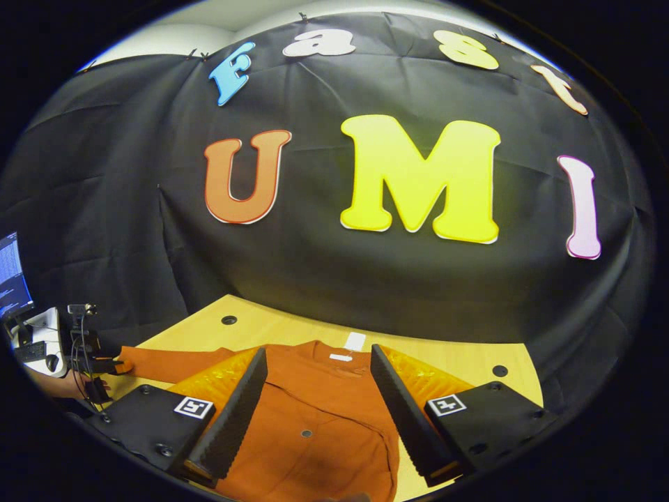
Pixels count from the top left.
For this image, determine the depth of the orange garment at (318, 412). Answer in mm. -> 320 mm
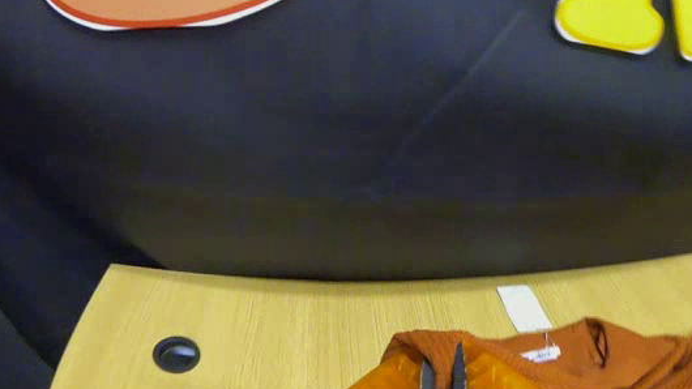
For this image, determine the depth of the wooden table at (246, 349). Answer in mm. -> 383 mm
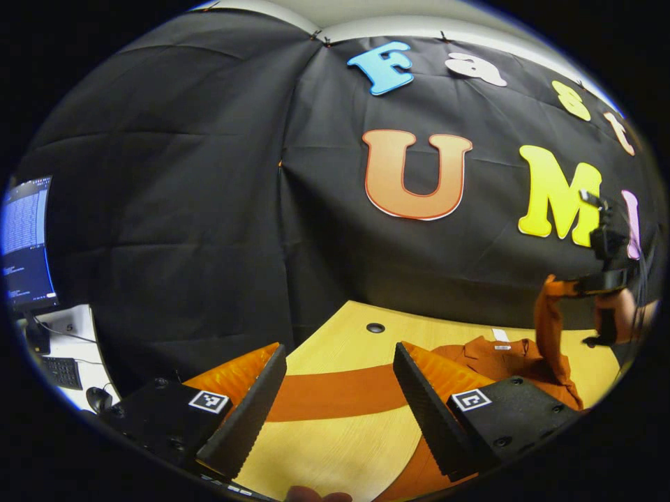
For this image, determine the depth of the wooden table at (345, 335). Answer in mm. -> 507 mm
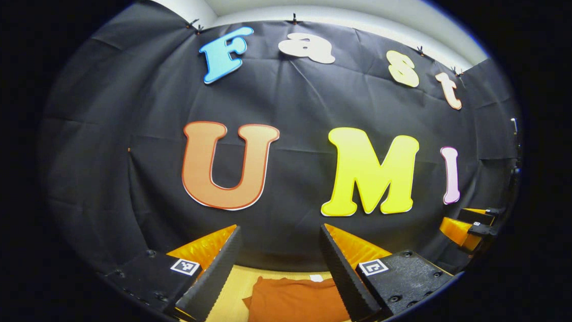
For this image, determine the depth of the spot at pixel (254, 92). Answer in mm. -> 459 mm
